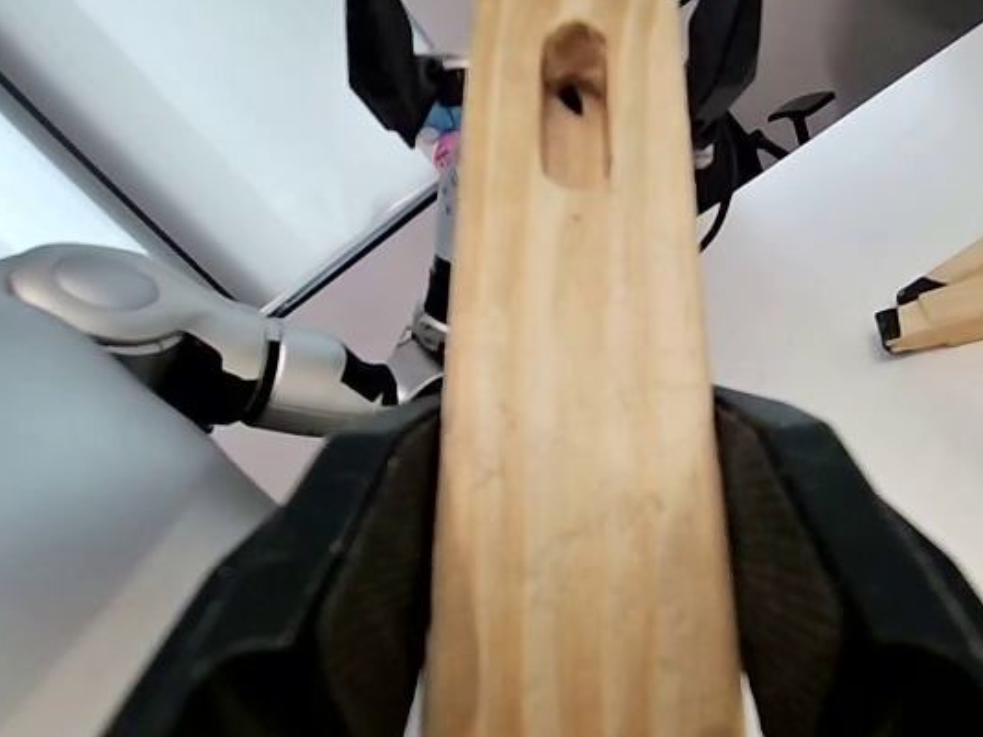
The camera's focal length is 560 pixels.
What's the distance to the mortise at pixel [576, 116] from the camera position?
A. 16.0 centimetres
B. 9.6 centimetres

B

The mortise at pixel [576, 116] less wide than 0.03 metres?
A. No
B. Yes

B

